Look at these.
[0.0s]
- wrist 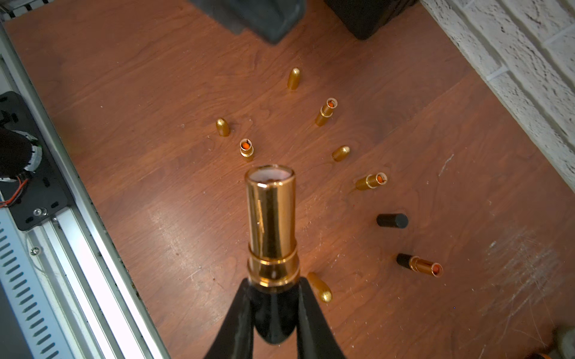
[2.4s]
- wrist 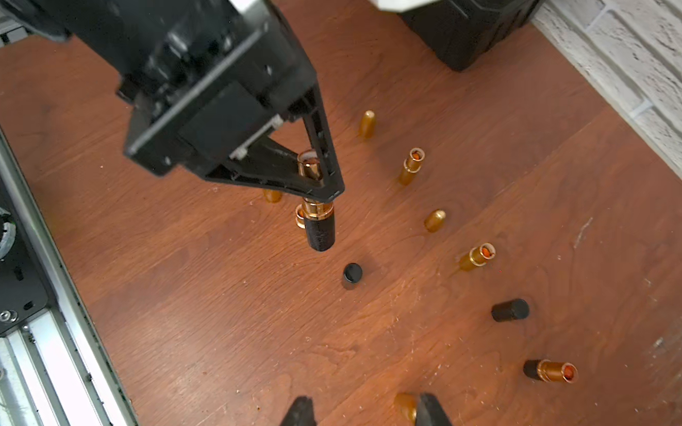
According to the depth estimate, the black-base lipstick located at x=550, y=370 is 324 millimeters from the camera.
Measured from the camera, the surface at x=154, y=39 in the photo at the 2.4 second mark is 127 millimeters away.
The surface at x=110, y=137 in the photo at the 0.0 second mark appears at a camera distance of 318 millimeters.
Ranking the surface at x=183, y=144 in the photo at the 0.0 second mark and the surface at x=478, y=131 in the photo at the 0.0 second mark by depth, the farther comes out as the surface at x=478, y=131 in the photo at the 0.0 second mark.
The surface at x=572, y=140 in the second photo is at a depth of 467 millimeters.
